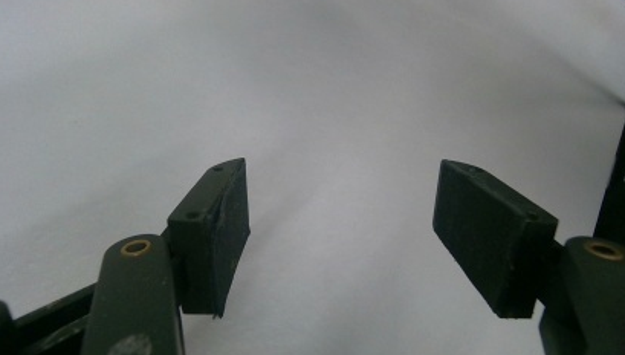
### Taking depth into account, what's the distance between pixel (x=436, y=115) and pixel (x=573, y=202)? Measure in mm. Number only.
119

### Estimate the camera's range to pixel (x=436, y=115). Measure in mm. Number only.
217

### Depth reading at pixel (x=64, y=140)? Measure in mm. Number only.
134

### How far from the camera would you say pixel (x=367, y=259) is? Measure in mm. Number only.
161

